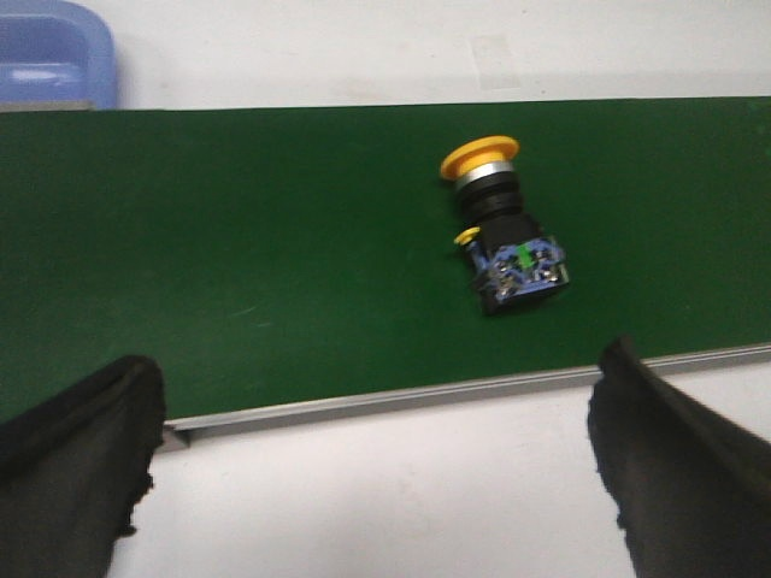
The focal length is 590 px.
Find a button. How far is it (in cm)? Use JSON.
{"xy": [505, 230], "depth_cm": 27.5}
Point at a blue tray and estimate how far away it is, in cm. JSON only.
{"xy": [48, 54], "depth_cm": 35.8}
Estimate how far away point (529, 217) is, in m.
0.28
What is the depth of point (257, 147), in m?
0.29
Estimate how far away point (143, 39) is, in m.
0.39
